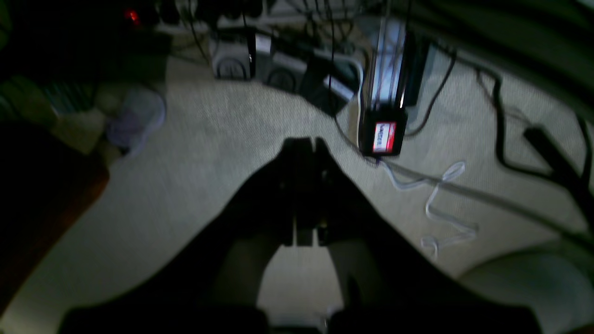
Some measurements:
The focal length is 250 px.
Give me the range from the camera to the surface at (537, 195). [cm]
=> The scene depth at the surface at (537, 195) is 45.4 cm.
The surface at (223, 159) — depth, in cm?
=> The camera's distance to the surface at (223, 159) comes out to 41.7 cm.
The surface at (214, 193) is how far from the camera, in cm?
=> The distance from the camera to the surface at (214, 193) is 45.3 cm.
How far is the surface at (479, 175) from where the picture was taken, in cm?
=> In camera coordinates, the surface at (479, 175) has a depth of 43.9 cm.
